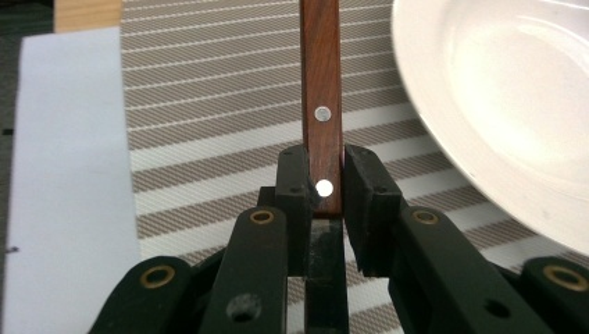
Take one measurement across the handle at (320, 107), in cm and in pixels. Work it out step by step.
Physical size ≈ 1.2 cm
Endpoints: (303, 108), (341, 107)
Size in the image = √((341 − 303)² + (108 − 107)²) = 38 px
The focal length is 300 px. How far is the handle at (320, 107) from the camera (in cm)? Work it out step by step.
Distance from the camera = focal length × physical size ÷ size in the image = 300 × 1.2 ÷ 38 = 9.5 cm
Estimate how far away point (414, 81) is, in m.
0.144
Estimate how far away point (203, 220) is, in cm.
14.7
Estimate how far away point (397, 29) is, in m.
0.153
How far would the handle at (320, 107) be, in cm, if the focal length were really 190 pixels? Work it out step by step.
Distance from the camera = focal length × physical size ÷ size in the image = 190 × 1.2 ÷ 38 = 6.0 cm
